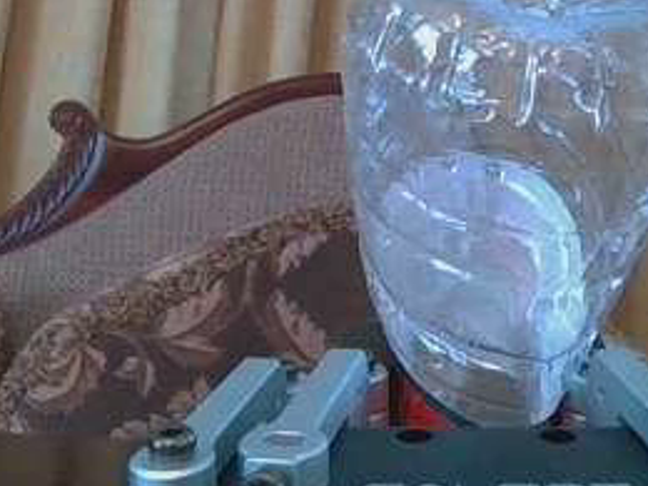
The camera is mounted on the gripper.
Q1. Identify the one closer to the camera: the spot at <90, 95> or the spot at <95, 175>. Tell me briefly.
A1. It looks like the spot at <95, 175> is nearer.

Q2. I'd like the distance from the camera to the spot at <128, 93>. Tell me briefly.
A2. That's 2.22 m.

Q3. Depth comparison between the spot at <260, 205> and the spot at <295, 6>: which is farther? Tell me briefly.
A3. The spot at <295, 6>.

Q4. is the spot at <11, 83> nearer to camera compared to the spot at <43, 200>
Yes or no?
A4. No

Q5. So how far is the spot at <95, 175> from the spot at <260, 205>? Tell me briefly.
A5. That's roughly 0.30 m.

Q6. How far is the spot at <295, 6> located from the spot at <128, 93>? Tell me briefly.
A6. Straight line: 0.43 m.

